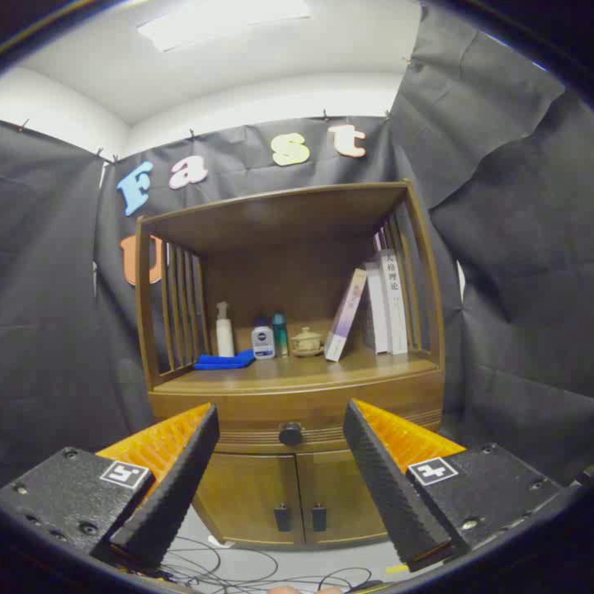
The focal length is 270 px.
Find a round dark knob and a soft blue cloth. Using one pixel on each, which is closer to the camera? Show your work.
Round dark knob: pixel (290, 436), depth ~ 36.9 cm
Soft blue cloth: pixel (209, 361), depth ~ 64.4 cm
Compare the depths: 36.9 < 64.4
Closer to the camera: round dark knob
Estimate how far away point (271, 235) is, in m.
0.684
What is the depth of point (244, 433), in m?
0.414
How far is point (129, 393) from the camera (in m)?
1.125
